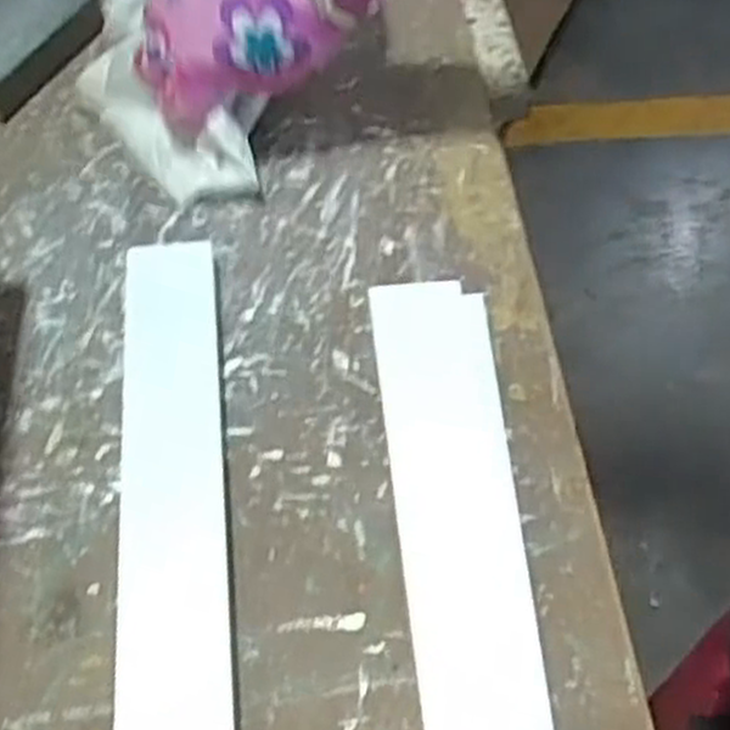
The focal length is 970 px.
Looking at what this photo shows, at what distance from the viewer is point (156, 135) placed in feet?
1.630

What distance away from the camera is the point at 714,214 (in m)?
1.781

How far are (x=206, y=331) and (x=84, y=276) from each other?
7.7 cm

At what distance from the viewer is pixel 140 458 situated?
1.334 feet

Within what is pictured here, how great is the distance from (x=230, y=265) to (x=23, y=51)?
19.4 centimetres

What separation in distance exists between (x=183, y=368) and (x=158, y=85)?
0.147 m

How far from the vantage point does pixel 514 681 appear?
1.007 feet

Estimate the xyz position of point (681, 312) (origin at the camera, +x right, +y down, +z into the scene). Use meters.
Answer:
(0.544, -0.091, 1.663)

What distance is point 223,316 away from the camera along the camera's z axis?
45.4 centimetres

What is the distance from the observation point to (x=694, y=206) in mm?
1792

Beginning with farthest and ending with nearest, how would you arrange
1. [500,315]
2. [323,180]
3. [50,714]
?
[323,180]
[500,315]
[50,714]

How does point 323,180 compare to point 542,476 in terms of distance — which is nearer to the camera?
point 542,476

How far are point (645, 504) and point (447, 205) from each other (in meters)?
1.026

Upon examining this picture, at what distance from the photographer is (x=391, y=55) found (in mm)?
579

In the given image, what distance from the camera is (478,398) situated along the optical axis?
38.6 cm

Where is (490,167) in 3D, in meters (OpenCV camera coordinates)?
(0.067, -0.106, 0.515)

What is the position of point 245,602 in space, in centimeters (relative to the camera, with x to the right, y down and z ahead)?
(-4.6, 9.1, 37.6)

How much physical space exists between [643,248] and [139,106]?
4.547 feet

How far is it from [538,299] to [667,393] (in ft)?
3.652

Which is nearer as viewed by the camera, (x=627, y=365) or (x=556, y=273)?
(x=627, y=365)

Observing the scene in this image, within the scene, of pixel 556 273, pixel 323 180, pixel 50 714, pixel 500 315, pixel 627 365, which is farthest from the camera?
pixel 556 273

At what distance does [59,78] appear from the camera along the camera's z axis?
56.1 cm

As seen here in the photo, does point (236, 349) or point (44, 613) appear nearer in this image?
point (44, 613)
